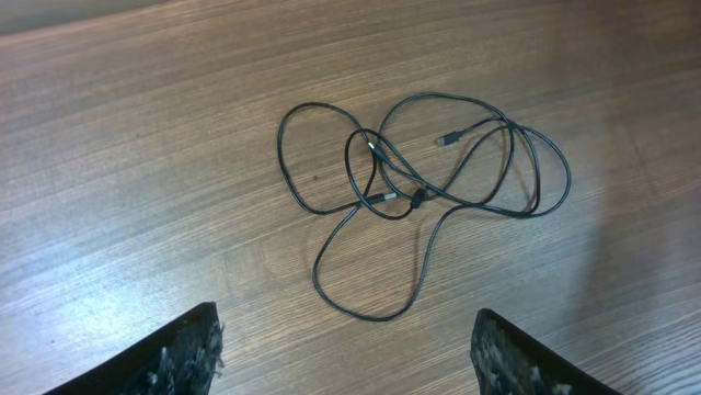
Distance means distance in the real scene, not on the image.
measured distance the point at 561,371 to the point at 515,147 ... 37.6 cm
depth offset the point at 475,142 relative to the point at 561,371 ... 33.0 cm
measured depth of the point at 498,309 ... 35.7 cm
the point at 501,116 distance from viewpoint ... 40.2 cm
